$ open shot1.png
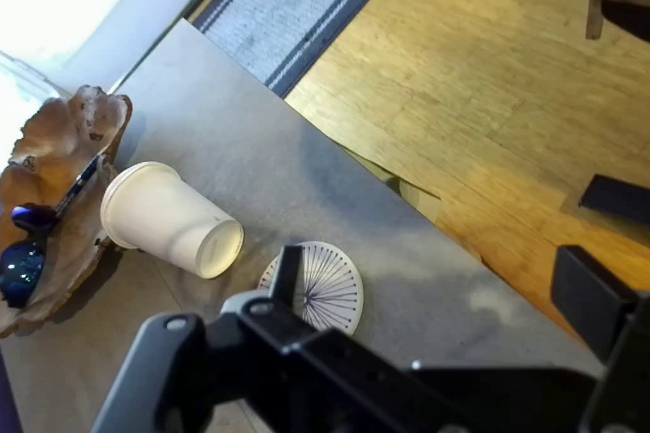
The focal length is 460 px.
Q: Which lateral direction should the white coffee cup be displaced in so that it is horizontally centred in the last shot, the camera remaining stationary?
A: right
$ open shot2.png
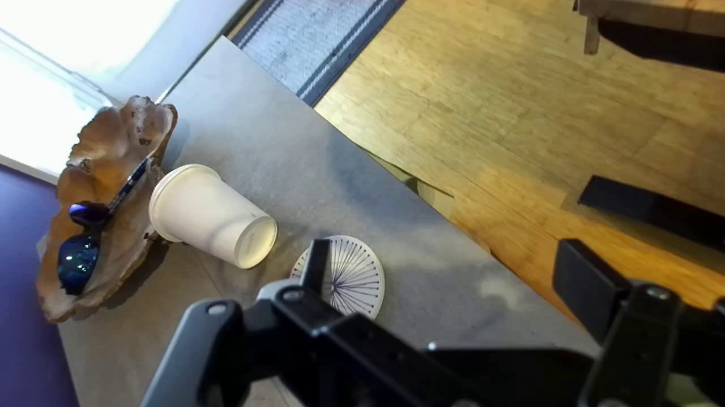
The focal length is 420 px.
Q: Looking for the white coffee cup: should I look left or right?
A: left
